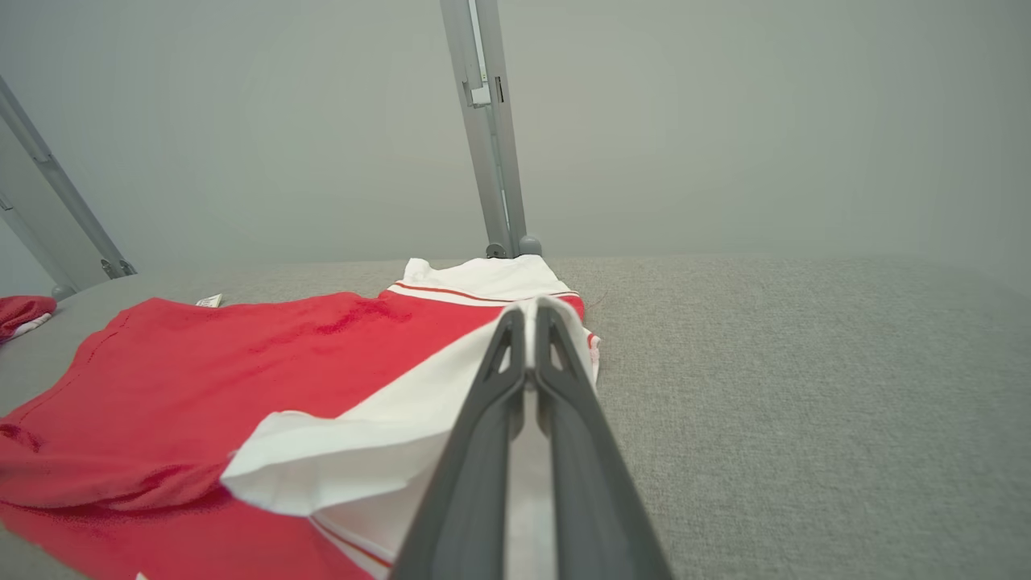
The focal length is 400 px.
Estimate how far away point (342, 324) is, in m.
0.31
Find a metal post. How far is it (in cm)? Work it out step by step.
Location: (480, 120)
Edge pixels: (465, 131), (513, 123)
Span in pixels = sqrt((513 - 465)^2 + (131 - 123)^2) = 49 px
Physical span ≈ 7.2 cm
Distance = focal length * physical span / span in pixels = 400 * 7.2 / 49 = 58.8 cm
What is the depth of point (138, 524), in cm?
19.1
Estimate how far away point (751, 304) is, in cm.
28.0
